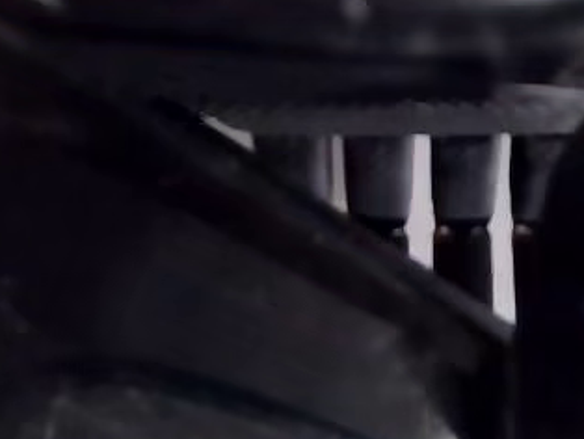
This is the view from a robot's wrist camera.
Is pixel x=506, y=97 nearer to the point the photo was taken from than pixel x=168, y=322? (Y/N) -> Y
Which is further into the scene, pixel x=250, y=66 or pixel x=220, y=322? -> pixel x=220, y=322
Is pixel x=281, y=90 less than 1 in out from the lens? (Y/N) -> N
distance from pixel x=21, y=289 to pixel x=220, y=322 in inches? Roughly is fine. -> 1 in
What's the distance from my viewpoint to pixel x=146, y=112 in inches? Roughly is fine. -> 3 in
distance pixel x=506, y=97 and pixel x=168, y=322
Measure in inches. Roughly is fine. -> 2 in
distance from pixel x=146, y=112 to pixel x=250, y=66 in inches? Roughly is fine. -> 1 in
